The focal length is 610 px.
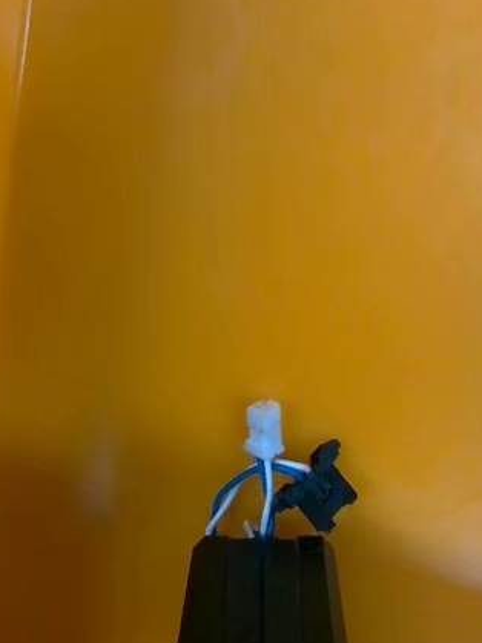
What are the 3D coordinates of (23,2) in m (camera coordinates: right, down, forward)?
(-0.037, -0.054, 0.098)

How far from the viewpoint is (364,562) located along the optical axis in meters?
0.12

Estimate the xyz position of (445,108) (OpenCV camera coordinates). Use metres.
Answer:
(0.033, -0.035, 0.094)

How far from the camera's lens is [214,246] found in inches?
4.13

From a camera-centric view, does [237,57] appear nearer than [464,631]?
Yes

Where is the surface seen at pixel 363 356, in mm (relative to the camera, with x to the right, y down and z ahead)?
(21, 6, 107)

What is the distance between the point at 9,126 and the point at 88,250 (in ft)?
0.08

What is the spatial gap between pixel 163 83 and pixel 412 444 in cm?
7.6

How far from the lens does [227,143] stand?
0.328ft

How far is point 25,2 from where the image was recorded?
9.8 centimetres

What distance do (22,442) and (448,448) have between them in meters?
0.08

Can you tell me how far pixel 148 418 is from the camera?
115mm

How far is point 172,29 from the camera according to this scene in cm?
9.6

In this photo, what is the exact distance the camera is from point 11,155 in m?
0.10

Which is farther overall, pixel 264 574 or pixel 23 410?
pixel 23 410

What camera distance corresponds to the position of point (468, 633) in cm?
11.8

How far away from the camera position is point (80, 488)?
120 millimetres

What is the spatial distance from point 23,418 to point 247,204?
0.06 metres

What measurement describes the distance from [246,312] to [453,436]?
0.140 feet

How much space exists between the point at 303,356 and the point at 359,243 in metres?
0.02
